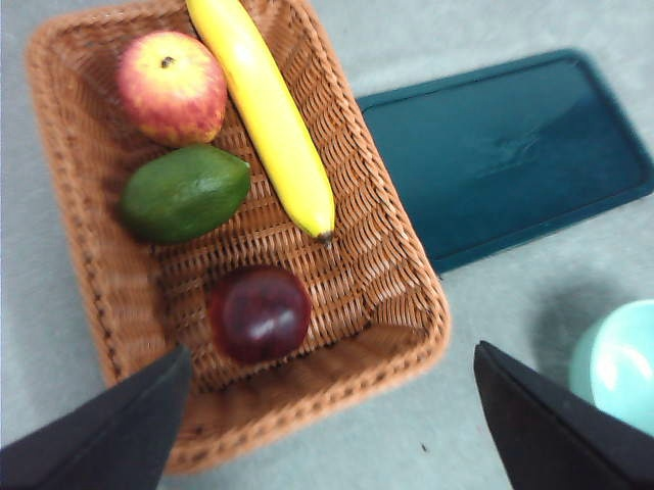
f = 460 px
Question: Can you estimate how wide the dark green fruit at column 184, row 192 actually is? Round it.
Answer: Looks like 5 centimetres.

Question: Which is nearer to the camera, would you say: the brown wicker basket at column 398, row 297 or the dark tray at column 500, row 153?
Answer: The brown wicker basket.

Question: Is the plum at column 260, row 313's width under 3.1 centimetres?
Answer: No

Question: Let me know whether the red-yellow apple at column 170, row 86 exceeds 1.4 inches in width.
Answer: Yes

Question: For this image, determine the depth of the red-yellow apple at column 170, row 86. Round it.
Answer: Its depth is about 28 centimetres.

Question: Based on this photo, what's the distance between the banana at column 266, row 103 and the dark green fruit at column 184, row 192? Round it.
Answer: I'd say 9 centimetres.

